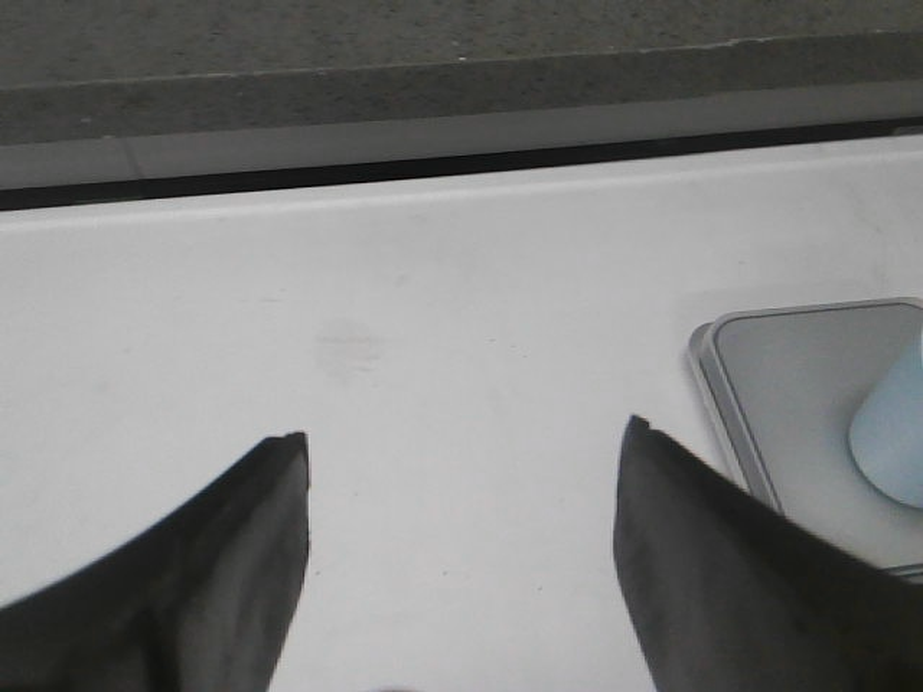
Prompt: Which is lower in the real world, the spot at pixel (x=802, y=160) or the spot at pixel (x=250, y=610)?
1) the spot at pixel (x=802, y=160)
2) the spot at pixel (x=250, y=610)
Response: 1

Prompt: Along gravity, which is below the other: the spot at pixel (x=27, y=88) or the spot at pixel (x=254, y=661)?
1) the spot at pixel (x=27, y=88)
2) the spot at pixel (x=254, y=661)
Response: 1

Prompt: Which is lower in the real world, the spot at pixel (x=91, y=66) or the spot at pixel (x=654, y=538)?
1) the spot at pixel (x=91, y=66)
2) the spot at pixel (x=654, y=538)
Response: 1

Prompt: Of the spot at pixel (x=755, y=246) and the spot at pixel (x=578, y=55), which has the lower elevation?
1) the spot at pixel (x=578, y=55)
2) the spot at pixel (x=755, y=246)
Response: 2

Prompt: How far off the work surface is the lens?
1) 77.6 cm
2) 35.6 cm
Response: 2

